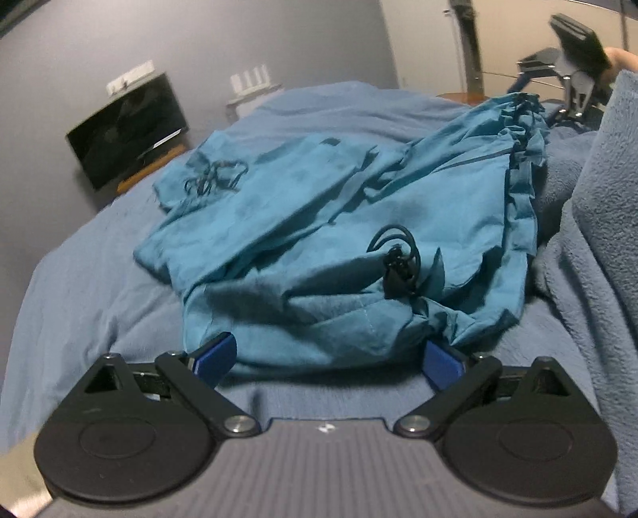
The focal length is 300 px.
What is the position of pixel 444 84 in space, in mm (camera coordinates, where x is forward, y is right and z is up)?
(2459, 1205, 1860)

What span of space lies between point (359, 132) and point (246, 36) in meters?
1.935

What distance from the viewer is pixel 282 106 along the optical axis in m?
1.160

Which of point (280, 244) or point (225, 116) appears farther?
point (225, 116)

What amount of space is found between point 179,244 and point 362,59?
2.884 meters

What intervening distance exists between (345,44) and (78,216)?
2.811 meters

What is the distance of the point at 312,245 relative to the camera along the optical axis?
1.475ft

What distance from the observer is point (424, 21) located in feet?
6.751

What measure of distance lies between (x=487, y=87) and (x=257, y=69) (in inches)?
69.72

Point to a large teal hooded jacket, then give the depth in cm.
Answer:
(327,207), 53.1 cm

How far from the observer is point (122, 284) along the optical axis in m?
0.513

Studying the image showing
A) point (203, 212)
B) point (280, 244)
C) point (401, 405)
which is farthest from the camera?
point (203, 212)

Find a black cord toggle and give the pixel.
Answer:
[398,271]

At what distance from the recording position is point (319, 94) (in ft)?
3.609

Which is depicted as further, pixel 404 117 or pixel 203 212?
pixel 404 117

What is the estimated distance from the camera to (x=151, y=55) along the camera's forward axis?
58.55 inches

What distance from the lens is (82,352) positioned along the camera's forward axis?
1.204ft

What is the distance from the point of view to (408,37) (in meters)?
2.347

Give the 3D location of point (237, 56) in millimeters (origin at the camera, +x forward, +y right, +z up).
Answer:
(1856, -721, 1664)
